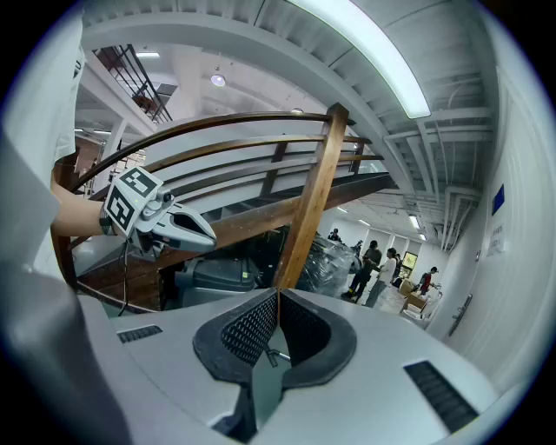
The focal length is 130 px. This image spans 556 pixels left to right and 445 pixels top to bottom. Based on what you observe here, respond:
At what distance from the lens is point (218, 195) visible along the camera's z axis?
79.09 inches

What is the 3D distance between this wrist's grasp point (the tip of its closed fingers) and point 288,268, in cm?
94.4

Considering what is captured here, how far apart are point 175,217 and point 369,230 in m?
6.266

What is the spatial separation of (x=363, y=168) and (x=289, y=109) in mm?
2526

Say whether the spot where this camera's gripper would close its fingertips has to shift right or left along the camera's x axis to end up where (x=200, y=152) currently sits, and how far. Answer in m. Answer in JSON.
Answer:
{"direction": "left", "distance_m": 0.454}

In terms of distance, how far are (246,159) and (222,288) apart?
1967 millimetres

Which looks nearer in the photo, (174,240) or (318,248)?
(174,240)

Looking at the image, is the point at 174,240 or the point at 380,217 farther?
the point at 380,217

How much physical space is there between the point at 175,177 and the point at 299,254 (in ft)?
6.844

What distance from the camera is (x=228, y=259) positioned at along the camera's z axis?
104.5cm

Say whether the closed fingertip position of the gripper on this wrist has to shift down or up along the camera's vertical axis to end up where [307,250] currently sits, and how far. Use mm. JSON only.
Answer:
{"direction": "down", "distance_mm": 157}

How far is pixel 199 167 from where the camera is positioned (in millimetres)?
1767

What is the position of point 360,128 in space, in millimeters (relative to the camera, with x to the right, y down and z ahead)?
(865, -1025, 1074)

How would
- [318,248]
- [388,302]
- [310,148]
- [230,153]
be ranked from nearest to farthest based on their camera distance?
[318,248]
[230,153]
[310,148]
[388,302]

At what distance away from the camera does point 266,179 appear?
224.8 centimetres

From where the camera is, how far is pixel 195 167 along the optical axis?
1.744 meters

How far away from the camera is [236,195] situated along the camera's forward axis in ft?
6.973

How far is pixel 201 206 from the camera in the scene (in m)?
1.925

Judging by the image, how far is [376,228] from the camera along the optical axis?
15.469ft

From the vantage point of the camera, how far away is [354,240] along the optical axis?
195.79 inches

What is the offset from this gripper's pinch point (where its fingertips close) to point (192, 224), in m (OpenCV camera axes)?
(-0.160, -0.053, 0.122)

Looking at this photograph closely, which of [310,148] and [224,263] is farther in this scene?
[310,148]

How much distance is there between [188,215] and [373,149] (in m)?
1.950

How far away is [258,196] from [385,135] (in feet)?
6.592

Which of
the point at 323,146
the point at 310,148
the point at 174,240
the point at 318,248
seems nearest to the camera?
the point at 174,240

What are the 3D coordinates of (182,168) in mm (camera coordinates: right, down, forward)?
(-1468, -869, 1663)

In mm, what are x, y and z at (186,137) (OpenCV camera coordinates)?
(-1417, -1339, 1553)
